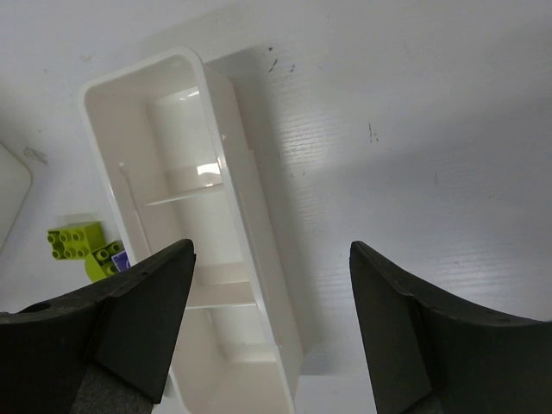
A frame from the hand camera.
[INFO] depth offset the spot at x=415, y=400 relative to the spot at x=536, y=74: -4.9 in
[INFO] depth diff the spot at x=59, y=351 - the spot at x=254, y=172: -7.8 in
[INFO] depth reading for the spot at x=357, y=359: 11.1 in
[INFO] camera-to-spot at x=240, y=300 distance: 10.4 in
